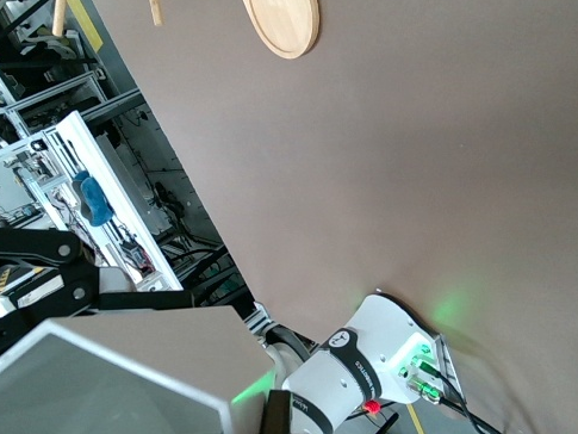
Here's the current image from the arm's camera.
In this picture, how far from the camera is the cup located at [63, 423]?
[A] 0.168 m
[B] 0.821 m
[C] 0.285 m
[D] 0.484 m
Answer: A
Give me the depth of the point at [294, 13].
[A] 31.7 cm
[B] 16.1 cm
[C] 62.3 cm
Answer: C
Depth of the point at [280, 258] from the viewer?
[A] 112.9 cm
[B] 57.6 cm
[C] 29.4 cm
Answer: A
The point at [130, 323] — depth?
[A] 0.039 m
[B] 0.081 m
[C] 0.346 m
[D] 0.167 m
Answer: D
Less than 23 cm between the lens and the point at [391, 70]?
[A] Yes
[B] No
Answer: B
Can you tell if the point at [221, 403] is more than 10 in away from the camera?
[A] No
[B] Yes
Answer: A
